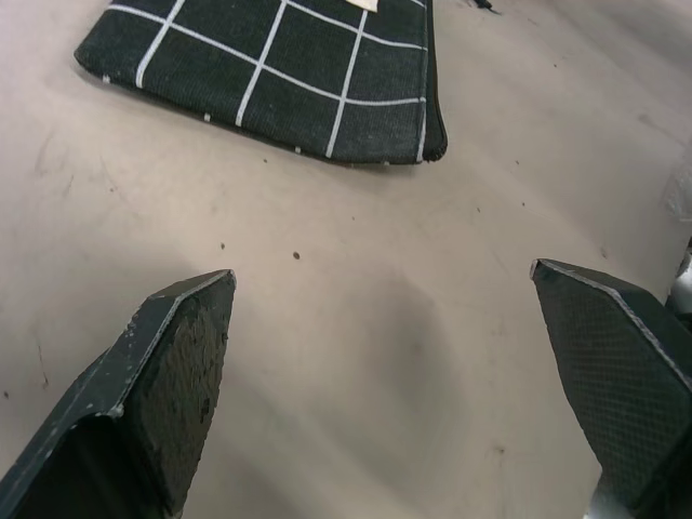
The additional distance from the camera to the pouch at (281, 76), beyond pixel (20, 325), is 51 mm.
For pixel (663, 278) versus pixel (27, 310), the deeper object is pixel (663, 278).
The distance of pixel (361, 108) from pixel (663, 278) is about 143 mm.
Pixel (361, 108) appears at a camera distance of 157 mm.
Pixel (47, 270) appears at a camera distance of 107 mm.
